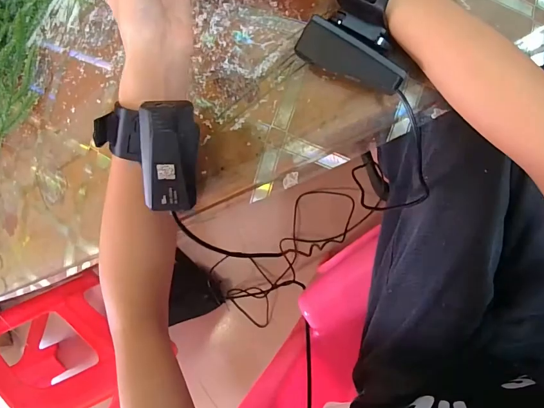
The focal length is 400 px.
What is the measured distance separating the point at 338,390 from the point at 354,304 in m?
0.128

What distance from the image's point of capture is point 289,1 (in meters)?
0.272

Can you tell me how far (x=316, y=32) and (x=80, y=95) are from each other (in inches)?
9.39

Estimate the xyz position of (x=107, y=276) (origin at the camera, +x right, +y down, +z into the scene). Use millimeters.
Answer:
(-125, 58, 280)

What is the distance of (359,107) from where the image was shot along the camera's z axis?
0.885 feet

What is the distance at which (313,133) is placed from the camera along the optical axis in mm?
280

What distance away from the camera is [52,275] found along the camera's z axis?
0.373 meters

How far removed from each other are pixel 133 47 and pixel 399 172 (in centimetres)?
30.1

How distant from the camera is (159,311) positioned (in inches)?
11.55

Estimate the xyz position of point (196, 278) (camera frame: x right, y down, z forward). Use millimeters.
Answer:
(-162, 164, 841)

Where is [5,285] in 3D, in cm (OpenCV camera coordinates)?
(-32.4, 11.1, 39.9)

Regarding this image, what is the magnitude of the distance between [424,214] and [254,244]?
0.526 meters

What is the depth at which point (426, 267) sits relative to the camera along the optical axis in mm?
347

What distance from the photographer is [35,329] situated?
95.1cm

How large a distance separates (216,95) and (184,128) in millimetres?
76

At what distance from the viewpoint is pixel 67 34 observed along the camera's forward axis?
0.341 meters

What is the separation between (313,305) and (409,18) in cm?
39.5

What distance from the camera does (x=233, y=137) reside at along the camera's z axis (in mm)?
293
